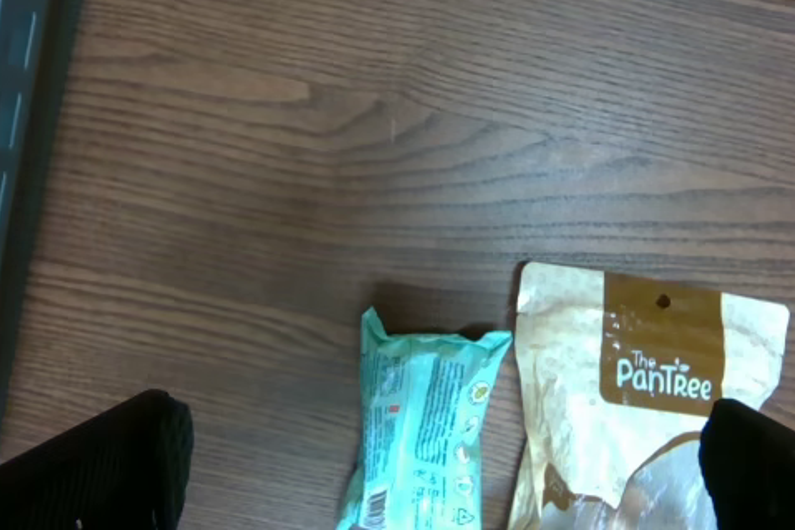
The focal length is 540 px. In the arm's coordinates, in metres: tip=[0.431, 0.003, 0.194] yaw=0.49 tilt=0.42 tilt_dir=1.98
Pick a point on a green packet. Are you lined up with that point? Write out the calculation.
Green packet: pixel (427, 372)
Spot straight below the gripper: (427, 280)
Offset right in the image ~ 0.000 m
Offset up in the image ~ -0.042 m
Image right, in the arm's axes = (cos(yaw), sin(yaw)) = (cos(0.49), sin(0.49)) = (0.882, 0.471)
Image up, in the arm's axes = (-sin(yaw), cos(yaw)) = (-0.471, 0.882)
Move = offset right * image right + offset up * image up = 0.000 * (0.882, 0.471) + (-0.042) * (-0.471, 0.882) = (0.020, -0.037) m
Goal = tip + move = (0.431, 0.003) + (0.020, -0.037) = (0.451, -0.034) m
Length of the move = sqrt(0.020**2 + (-0.037)**2) = 0.042 m
Lined up (within 0.02 m)? 0.042 >= 0.02, so no
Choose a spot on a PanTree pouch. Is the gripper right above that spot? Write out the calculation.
PanTree pouch: pixel (641, 348)
Spot straight below the gripper: (427, 280)
Offset right in the image ~ 0.110 m
Offset up in the image ~ -0.032 m
Image right, in the arm's axes = (cos(yaw), sin(yaw)) = (cos(0.49), sin(0.49)) = (0.882, 0.471)
Image up, in the arm's axes = (-sin(yaw), cos(yaw)) = (-0.471, 0.882)
Move = offset right * image right + offset up * image up = 0.110 * (0.882, 0.471) + (-0.032) * (-0.471, 0.882) = (0.112, 0.024) m
Goal = tip + move = (0.431, 0.003) + (0.112, 0.024) = (0.543, 0.027) m
Length of the move = sqrt(0.112**2 + 0.024**2) = 0.115 m
Lined up (within 0.02 m)? 0.115 >= 0.02, so no
